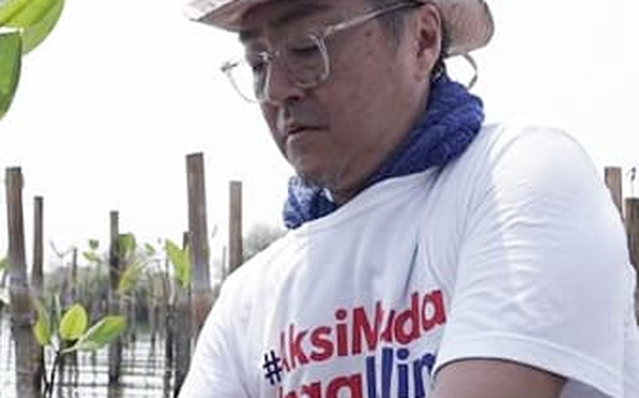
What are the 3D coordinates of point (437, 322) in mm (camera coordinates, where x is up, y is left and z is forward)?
(-194, -185, 2066)

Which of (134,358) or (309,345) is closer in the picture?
(309,345)

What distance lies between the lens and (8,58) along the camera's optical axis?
2455mm

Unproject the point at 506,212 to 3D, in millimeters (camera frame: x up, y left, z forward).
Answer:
(-20, -275, 1956)

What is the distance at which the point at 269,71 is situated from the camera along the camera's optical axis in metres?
2.27

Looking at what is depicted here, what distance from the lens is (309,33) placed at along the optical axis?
2207 mm

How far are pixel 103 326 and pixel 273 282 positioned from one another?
532 cm

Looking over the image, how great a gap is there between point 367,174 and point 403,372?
16.0 inches

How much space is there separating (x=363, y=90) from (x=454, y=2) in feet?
0.80

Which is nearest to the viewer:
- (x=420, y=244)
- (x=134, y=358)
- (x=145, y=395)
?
(x=420, y=244)

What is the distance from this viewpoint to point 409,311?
2122 mm

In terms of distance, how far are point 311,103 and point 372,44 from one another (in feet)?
0.47

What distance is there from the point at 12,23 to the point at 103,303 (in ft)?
65.7

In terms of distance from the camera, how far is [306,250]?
2374 mm

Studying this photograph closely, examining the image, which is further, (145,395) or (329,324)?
(145,395)

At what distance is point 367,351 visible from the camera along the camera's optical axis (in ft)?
7.10

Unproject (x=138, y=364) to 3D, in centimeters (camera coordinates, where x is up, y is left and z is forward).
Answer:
(-254, 277, 1998)

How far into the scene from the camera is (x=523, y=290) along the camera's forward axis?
1843mm

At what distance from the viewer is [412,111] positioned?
2289mm

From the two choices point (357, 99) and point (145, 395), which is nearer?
point (357, 99)

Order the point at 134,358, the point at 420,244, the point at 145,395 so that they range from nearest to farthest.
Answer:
1. the point at 420,244
2. the point at 145,395
3. the point at 134,358

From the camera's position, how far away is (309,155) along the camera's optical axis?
230cm

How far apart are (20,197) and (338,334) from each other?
7701 mm
